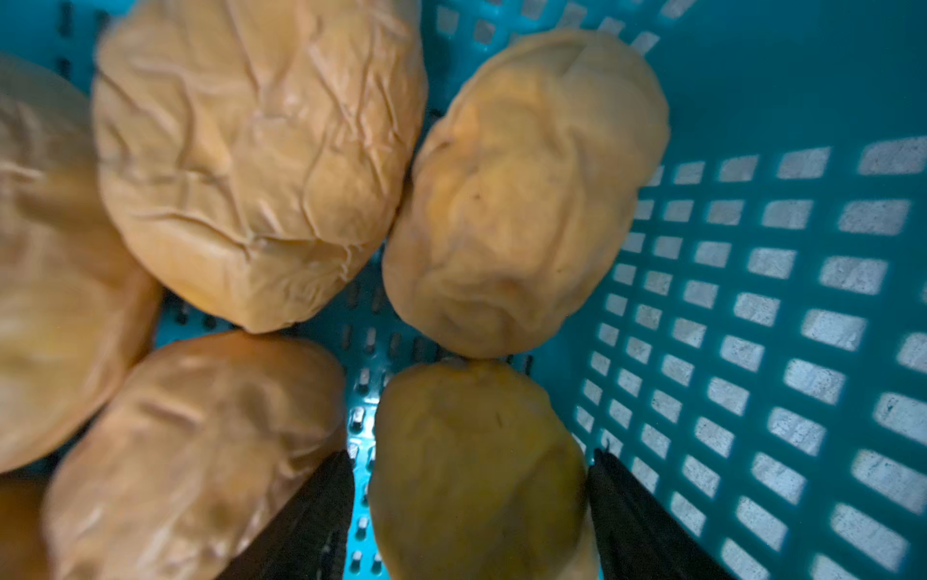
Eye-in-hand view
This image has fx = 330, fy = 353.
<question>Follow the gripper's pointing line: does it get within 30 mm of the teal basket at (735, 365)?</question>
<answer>no</answer>
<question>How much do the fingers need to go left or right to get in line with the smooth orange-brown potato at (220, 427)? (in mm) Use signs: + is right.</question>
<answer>-61</answer>
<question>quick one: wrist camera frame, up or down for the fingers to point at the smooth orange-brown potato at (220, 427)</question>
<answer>up</answer>
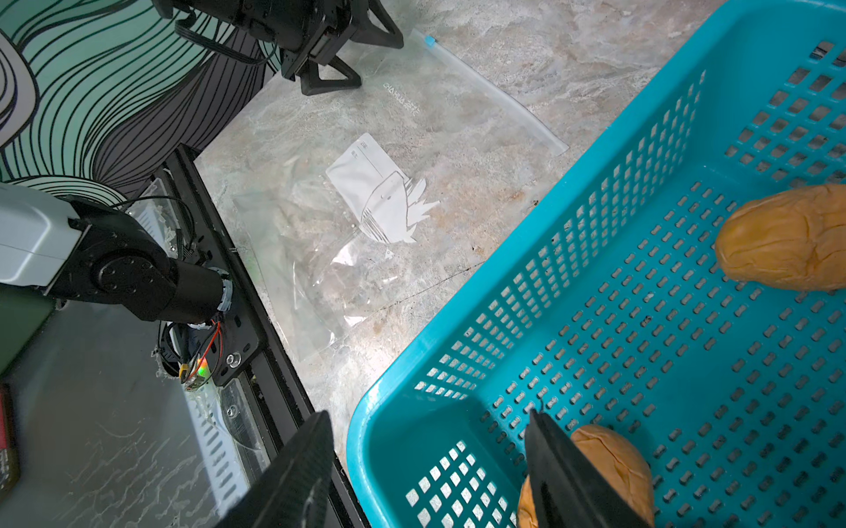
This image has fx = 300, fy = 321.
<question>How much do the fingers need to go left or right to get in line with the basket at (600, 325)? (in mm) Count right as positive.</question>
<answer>133</answer>
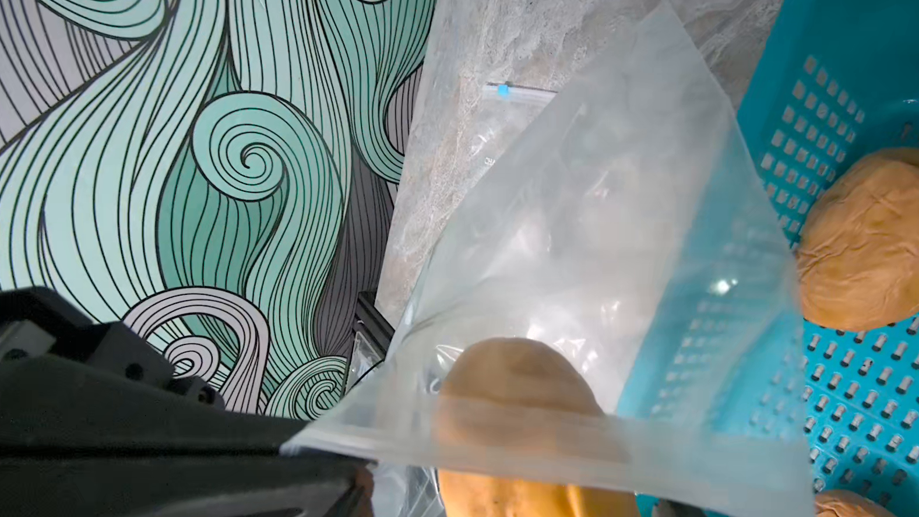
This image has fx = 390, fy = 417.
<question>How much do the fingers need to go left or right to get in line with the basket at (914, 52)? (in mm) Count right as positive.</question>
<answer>203</answer>
